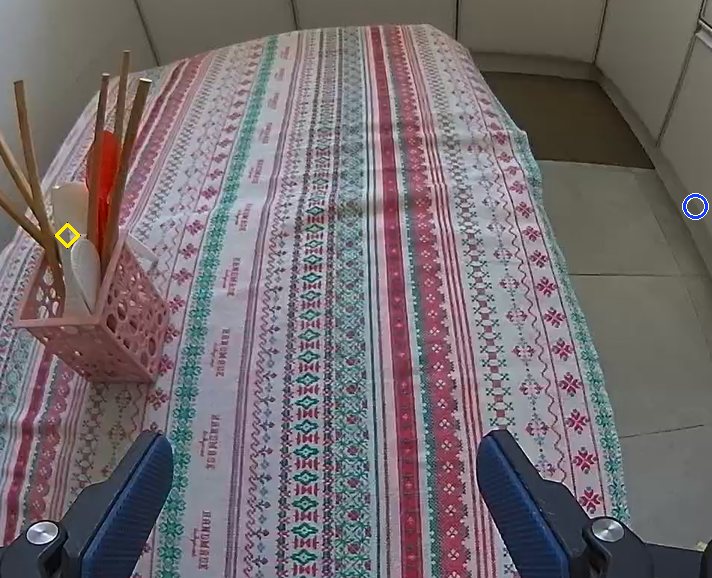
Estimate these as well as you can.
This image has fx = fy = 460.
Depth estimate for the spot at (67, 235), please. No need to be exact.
Maybe 11 inches.
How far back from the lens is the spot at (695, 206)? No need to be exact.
I'd estimate 29 inches.
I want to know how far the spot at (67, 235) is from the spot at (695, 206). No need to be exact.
About 39 inches.
